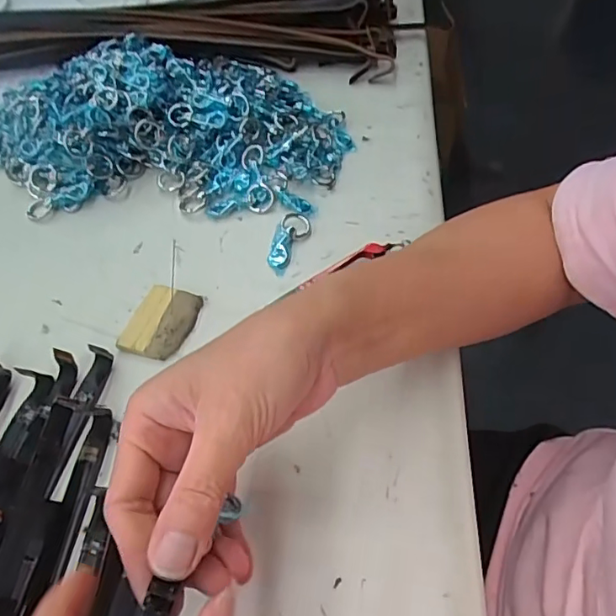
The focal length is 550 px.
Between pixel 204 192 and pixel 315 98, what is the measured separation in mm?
154

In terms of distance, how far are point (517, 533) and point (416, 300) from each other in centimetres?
23.2

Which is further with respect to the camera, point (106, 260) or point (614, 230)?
point (106, 260)

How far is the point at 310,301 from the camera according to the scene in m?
0.25

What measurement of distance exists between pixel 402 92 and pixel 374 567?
1.381 feet

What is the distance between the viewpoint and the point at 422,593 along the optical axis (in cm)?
26.6

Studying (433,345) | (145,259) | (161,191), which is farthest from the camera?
(161,191)

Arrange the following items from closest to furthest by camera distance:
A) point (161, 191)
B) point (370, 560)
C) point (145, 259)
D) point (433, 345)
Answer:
point (370, 560) → point (433, 345) → point (145, 259) → point (161, 191)

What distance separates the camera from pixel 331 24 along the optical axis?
1.791 feet

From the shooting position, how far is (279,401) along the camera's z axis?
22.7 centimetres

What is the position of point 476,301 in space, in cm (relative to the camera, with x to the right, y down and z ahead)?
(10.1, -0.4, 32.9)

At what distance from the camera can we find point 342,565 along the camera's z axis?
0.27 metres

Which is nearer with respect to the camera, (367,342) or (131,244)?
(367,342)

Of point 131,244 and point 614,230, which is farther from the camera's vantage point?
point 131,244

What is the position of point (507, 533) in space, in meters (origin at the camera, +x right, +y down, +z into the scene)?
(0.155, 0.175, 0.425)

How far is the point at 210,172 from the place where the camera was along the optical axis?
450mm

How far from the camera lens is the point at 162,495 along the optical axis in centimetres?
24.1

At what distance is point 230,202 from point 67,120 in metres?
0.15

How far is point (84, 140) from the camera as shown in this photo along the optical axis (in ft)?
1.44

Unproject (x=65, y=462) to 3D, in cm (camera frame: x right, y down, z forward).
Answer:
(-13.8, 8.8, 31.2)

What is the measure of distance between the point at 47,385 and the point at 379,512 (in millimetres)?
211

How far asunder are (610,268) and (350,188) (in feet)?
0.68

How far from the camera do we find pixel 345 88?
524 mm
